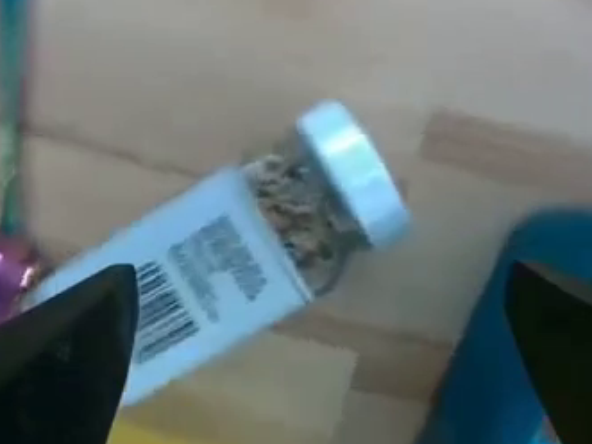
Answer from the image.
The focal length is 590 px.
1. If the camera were pointing due north, would the white lid be east or west of the spice jar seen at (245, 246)?
Options: west | east
east
2. If we keep only the pixel columns to the right of the white lid's center, is the spice jar's center kept?
Options: no | yes
no
3. Were the photo printed and hung upside down on a wall, which of the spice jar or the white lid would be seen nearer the floor?
Options: the white lid | the spice jar
the white lid
